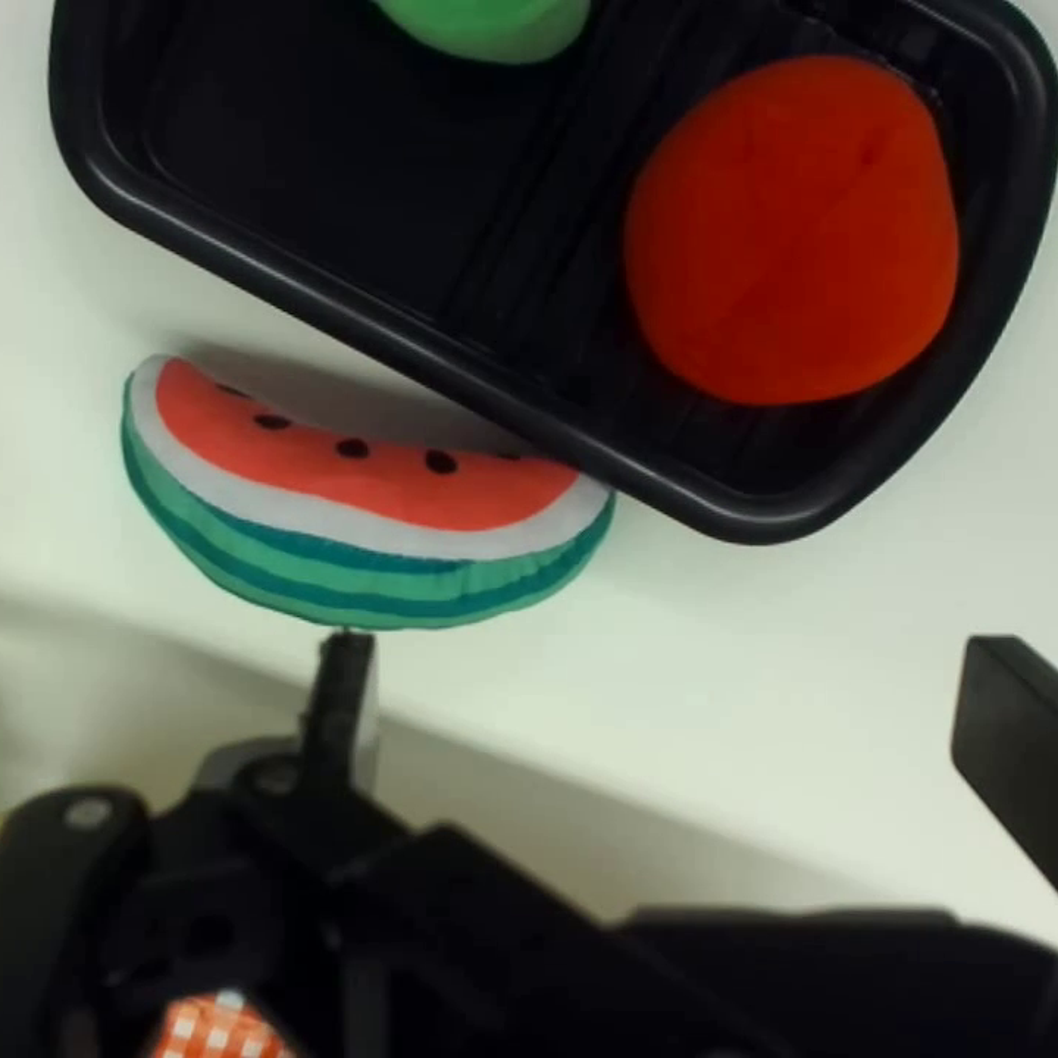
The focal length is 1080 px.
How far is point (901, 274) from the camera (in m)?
0.237
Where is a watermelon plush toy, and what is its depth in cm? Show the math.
Pixel: (368, 534)
Endpoints: (125, 457), (570, 579)
Size in pixels = sqrt((570 - 125)**2 + (579 - 457)**2) = 461 px
Real size ~ 11.7 cm
Depth = focal length * real size / size in pixels = 1080 * 11.7 / 461 = 27.4 cm
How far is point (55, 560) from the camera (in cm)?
31.2
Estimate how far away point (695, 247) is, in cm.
24.4
